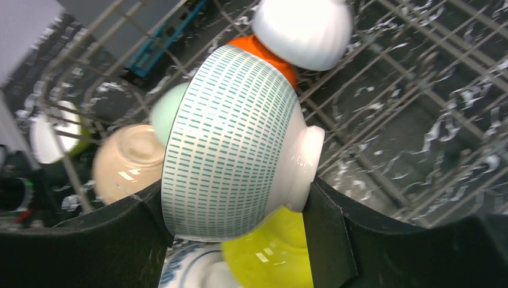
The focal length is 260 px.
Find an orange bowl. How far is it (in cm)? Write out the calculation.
Location: (247, 43)
Edge pixels: (238, 38), (296, 76)
Span in pixels = √((296 - 238)² + (76 - 38)²) = 69 px
True span ≈ 8.1 cm
Depth = focal length · true span / span in pixels = 260 · 8.1 / 69 = 30.5 cm
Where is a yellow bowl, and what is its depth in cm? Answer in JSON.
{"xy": [267, 255], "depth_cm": 21.1}
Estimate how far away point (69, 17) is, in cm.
57.3
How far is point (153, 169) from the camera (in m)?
0.285
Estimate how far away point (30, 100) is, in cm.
56.4
